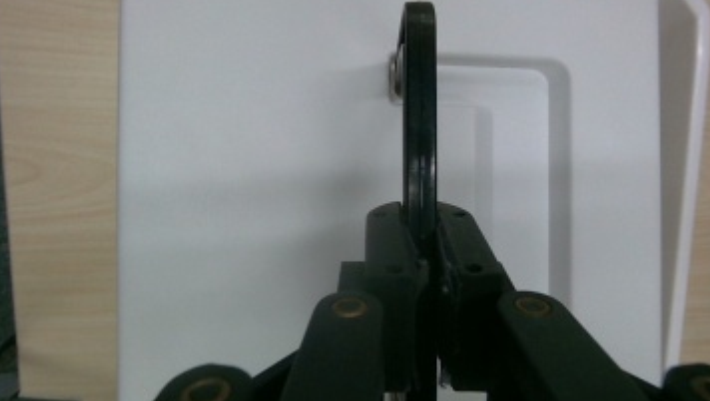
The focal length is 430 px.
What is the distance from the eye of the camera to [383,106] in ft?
0.534

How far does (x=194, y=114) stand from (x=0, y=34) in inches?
9.26

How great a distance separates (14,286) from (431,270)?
339 millimetres

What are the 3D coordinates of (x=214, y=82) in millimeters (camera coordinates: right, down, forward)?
(-50, -42, 157)

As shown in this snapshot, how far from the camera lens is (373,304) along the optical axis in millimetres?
73

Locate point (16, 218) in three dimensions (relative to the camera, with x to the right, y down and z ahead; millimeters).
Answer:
(-232, 13, 307)

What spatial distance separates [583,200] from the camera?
167mm

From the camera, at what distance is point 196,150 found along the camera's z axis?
0.523ft

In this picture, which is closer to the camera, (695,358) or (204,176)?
(204,176)

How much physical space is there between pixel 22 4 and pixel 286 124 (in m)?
0.254

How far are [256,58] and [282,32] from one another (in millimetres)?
13

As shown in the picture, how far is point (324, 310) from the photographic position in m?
0.072

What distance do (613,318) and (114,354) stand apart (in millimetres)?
329

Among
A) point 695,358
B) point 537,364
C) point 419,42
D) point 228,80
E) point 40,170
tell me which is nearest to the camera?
point 537,364

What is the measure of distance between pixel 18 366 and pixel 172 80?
0.287 m

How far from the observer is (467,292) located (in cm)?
7.7

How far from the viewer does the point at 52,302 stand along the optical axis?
0.314m

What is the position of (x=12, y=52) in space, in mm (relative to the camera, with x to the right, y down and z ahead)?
(-225, -97, 297)

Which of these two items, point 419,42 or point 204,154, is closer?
point 419,42

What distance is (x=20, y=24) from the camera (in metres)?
0.296

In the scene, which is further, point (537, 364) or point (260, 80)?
point (260, 80)

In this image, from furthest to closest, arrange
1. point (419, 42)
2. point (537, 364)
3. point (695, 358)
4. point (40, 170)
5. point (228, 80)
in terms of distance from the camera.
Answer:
point (695, 358)
point (40, 170)
point (228, 80)
point (419, 42)
point (537, 364)

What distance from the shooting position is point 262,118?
0.526 ft
